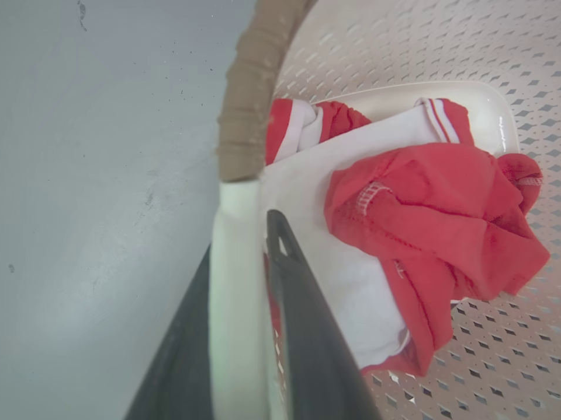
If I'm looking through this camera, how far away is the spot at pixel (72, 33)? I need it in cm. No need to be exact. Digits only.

37

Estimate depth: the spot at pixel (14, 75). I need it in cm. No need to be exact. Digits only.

36

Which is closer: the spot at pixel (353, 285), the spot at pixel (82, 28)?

spot at pixel (353, 285)

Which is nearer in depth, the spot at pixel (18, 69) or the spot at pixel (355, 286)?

spot at pixel (355, 286)

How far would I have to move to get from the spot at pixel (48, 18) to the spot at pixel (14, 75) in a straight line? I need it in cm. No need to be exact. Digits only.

9

